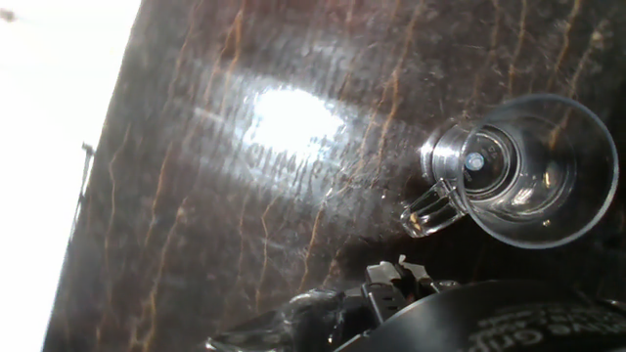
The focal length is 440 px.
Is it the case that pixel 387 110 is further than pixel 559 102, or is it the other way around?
pixel 387 110

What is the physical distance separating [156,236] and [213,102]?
0.440ft

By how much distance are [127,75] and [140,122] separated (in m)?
0.04

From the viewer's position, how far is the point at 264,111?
1.299 ft

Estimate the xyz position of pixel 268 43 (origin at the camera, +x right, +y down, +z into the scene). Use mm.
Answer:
(-45, -120, 392)

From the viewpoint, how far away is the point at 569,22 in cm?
37.6

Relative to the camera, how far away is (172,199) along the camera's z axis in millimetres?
406

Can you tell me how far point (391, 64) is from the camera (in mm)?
387

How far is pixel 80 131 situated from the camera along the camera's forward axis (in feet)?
1.34

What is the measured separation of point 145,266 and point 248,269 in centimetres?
9.7

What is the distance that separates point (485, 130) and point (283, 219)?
194 millimetres

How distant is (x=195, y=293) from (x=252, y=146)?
0.15m

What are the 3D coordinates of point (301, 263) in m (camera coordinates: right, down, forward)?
(-0.016, 0.077, 0.403)

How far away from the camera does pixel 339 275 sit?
1.316 feet

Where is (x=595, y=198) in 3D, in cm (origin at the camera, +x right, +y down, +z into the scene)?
(16.7, 1.2, 26.9)

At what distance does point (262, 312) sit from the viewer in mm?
407

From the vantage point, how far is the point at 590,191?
27.8cm

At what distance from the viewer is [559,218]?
280 millimetres

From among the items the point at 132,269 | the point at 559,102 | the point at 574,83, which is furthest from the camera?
the point at 132,269

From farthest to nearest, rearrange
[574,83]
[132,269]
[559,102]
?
[132,269] → [574,83] → [559,102]

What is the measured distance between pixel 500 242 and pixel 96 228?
0.37m

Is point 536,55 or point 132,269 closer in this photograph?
point 536,55

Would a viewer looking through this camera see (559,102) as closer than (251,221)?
Yes
